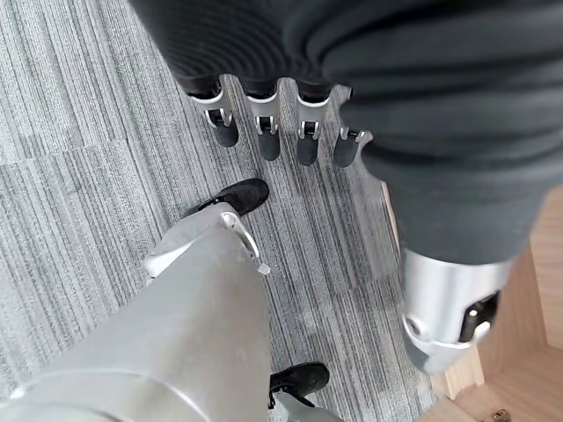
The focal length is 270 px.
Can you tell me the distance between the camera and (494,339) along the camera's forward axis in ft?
2.16

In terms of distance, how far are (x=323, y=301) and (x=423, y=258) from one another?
585 mm

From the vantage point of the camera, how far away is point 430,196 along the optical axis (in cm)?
6.1

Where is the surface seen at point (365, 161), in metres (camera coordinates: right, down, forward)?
(0.020, -0.017, 0.070)

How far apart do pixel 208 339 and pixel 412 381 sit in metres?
0.77

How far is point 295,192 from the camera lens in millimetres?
607

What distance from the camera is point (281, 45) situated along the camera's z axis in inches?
2.51

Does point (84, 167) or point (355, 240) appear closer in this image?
point (84, 167)

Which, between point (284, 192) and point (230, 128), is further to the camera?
point (284, 192)

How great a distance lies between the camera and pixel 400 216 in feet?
0.23

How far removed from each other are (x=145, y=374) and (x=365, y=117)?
4.01 inches

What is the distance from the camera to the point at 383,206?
0.67 m

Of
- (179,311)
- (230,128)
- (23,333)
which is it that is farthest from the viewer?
(23,333)

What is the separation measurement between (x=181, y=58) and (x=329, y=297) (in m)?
0.61

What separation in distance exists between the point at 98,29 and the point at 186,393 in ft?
2.14

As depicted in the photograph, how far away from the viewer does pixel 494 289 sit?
7.0cm

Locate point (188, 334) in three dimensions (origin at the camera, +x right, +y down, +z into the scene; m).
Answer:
(-0.042, 0.046, 0.116)

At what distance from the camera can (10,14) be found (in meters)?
0.46

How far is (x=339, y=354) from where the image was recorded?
646 millimetres

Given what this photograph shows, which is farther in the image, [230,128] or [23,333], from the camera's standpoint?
[23,333]

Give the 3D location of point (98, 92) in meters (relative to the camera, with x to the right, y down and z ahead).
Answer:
(-0.342, -0.241, 0.497)

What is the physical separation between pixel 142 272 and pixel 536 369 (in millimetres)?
905

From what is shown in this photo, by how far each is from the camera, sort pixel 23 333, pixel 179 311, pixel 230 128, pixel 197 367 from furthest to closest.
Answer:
pixel 23 333
pixel 230 128
pixel 179 311
pixel 197 367
